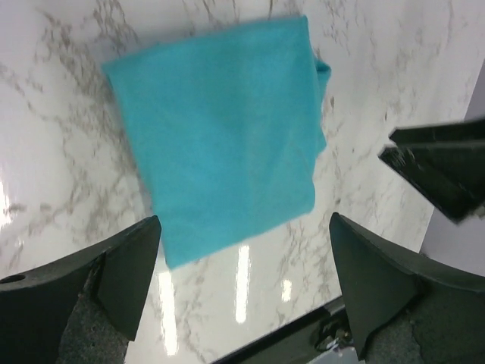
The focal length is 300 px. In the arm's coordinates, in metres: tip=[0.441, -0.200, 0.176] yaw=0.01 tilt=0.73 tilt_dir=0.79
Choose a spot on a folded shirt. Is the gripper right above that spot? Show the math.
Folded shirt: pixel (219, 129)
Where the gripper would land: (159, 152)
Offset right in the picture ≈ 0.058 m
Offset up in the picture ≈ 0.014 m
Picture right, in the arm's axes = (cos(yaw), sin(yaw)) = (cos(0.01), sin(0.01)) = (1.000, 0.010)
Picture up, in the arm's axes = (-sin(yaw), cos(yaw)) = (-0.010, 1.000)
Move = offset right × picture right + offset up × picture up = 0.058 × (1.000, 0.010) + 0.014 × (-0.010, 1.000) = (0.058, 0.015) m
New position = tip + move = (0.441, -0.200) + (0.058, 0.015) = (0.499, -0.185) m
Distance to move = √(0.058² + 0.015²) = 0.060 m
Lined up (within 0.02 m)? 0.060 ≥ 0.02, so no
